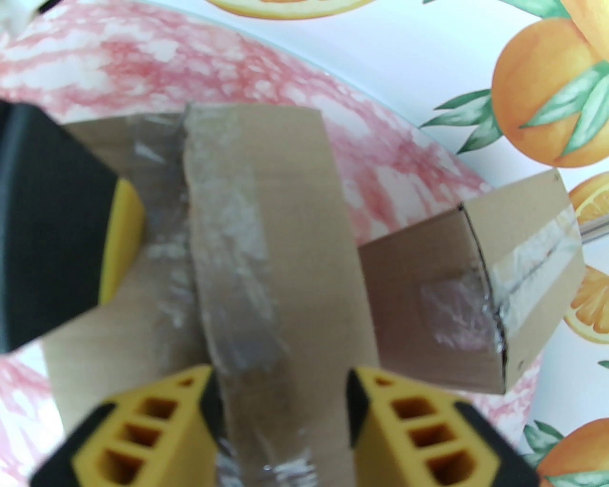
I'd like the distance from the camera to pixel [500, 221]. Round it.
It's 7 inches away.
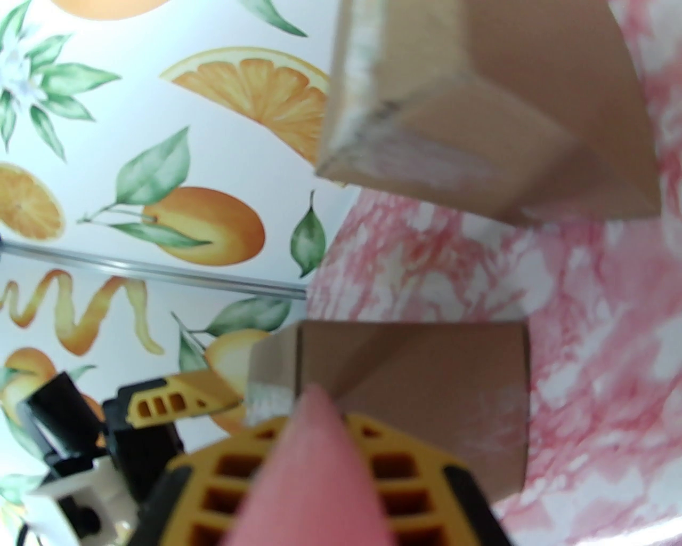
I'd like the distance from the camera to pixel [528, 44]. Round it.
It's 3 inches away.
